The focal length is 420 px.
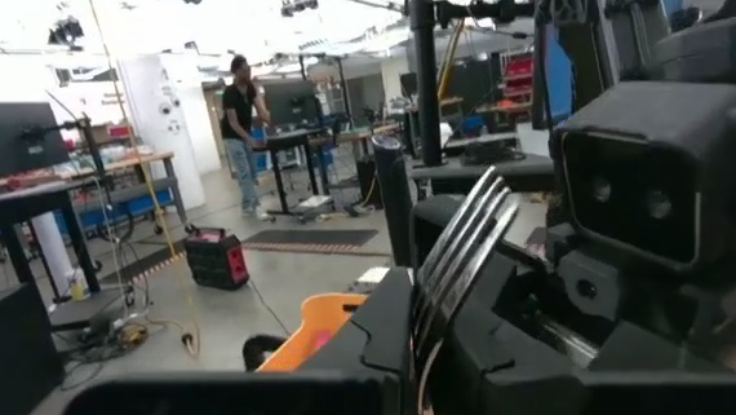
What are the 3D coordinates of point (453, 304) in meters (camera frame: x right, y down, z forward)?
(0.016, 0.018, 0.078)

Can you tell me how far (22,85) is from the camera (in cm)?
439.7

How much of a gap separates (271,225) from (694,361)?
4.67 metres

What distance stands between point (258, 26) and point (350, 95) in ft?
4.62

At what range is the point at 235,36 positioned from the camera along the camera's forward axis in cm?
519.8

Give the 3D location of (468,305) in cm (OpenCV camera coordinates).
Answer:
(1.9, 1.9, 8.1)

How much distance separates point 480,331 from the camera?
69 millimetres

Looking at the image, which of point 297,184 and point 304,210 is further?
point 297,184

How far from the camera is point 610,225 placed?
0.13 metres

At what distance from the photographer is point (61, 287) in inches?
120.98

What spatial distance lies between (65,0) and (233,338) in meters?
4.35

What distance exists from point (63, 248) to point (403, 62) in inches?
167.33

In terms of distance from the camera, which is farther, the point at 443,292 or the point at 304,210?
the point at 304,210

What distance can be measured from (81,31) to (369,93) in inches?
129.68

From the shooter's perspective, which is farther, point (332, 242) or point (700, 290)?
point (332, 242)

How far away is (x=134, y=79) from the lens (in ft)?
15.89

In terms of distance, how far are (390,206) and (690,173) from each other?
1.87m

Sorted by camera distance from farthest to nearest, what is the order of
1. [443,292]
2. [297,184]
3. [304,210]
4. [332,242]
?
[297,184], [304,210], [332,242], [443,292]

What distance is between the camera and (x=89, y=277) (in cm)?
307.4

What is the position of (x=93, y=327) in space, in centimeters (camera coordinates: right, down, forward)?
(-175.6, 76.9, 267.6)

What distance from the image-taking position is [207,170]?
5519 mm

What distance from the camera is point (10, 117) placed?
2.50 m

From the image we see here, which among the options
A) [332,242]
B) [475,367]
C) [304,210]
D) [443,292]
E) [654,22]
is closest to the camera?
[475,367]
